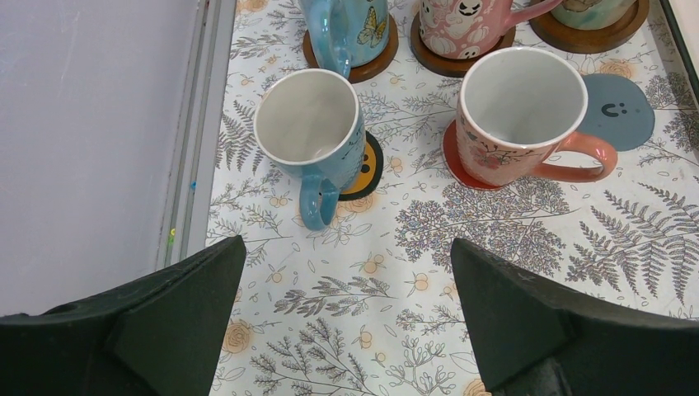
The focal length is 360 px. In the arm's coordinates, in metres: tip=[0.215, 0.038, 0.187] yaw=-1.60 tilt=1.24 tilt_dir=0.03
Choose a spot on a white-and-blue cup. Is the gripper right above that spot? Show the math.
White-and-blue cup: at (309, 132)
Going straight down, the gripper lands at: (383, 292)
Offset right in the picture ≈ -0.063 m
Offset up in the picture ≈ 0.147 m
Picture right, in the arm's axes = (cos(yaw), sin(yaw)) = (cos(-1.60), sin(-1.60)) = (-0.029, -1.000)
Picture up, in the arm's axes = (-sin(yaw), cos(yaw)) = (1.000, -0.029)
Move = offset right × picture right + offset up × picture up = -0.063 × (-0.029, -1.000) + 0.147 × (1.000, -0.029) = (0.149, 0.059) m
New position = tip + move = (0.215, 0.038) + (0.149, 0.059) = (0.364, 0.097) m
Length of the move = √(0.149² + 0.059²) = 0.160 m
Lined up (within 0.02 m)? 0.160 ≥ 0.02, so no
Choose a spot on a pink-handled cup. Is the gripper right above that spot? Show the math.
Pink-handled cup: at (519, 115)
Going straight down, the gripper lands at: (383, 292)
Offset right in the picture ≈ 0.126 m
Offset up in the picture ≈ 0.141 m
Picture right, in the arm's axes = (cos(yaw), sin(yaw)) = (cos(-1.60), sin(-1.60)) = (-0.029, -1.000)
Picture up, in the arm's axes = (-sin(yaw), cos(yaw)) = (1.000, -0.029)
Move = offset right × picture right + offset up × picture up = 0.126 × (-0.029, -1.000) + 0.141 × (1.000, -0.029) = (0.137, -0.130) m
New position = tip + move = (0.215, 0.038) + (0.137, -0.130) = (0.352, -0.092) m
Length of the move = √(0.137² + (-0.130)²) = 0.189 m
Lined up (within 0.02 m)? 0.189 ≥ 0.02, so no
